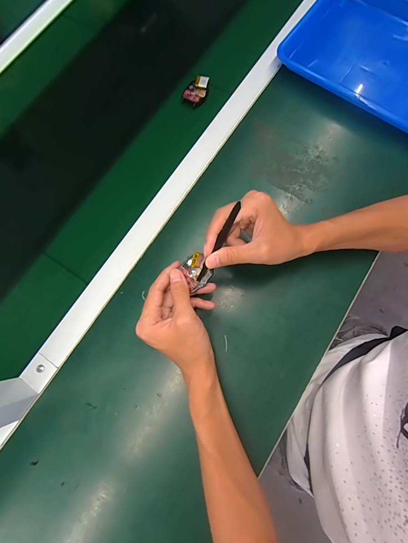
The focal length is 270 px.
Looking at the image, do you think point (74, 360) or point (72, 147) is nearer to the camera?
point (74, 360)

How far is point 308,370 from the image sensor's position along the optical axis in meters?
0.365

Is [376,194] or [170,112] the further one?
[170,112]

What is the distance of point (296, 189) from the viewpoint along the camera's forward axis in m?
0.428

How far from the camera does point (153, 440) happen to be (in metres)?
0.354

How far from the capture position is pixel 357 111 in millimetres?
477

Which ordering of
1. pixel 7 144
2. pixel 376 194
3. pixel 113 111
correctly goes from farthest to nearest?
pixel 113 111 > pixel 7 144 > pixel 376 194

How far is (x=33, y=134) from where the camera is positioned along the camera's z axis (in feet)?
3.895

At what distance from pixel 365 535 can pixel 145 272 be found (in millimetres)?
365

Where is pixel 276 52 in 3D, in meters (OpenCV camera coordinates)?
(0.126, -0.379, 0.466)

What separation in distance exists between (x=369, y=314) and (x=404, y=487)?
3.143ft

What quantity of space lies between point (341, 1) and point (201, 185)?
0.473 m

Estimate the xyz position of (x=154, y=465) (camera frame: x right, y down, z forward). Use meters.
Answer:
(-0.064, 0.251, 0.348)

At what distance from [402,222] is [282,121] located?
10.27 inches

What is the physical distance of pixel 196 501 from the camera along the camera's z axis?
1.103 ft

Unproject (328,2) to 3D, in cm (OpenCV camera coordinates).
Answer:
(23.3, -50.5, 50.5)

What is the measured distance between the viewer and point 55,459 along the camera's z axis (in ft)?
1.156

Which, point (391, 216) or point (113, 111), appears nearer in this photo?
point (391, 216)

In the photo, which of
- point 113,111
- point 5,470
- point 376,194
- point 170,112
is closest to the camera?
point 5,470

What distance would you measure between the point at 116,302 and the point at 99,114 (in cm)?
119.8

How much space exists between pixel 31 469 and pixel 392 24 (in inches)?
36.87

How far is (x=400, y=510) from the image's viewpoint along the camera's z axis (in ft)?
0.714

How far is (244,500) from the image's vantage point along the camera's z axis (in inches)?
11.39
